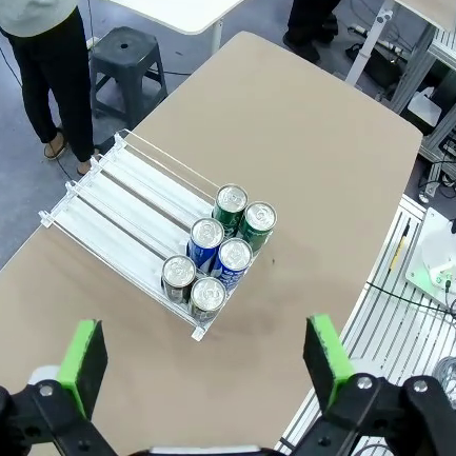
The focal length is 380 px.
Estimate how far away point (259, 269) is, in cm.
70.9
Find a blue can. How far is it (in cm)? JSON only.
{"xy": [207, 232], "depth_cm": 57.7}
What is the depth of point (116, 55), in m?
1.587
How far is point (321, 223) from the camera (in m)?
0.765
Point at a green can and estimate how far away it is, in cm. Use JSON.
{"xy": [231, 198], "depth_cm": 60.7}
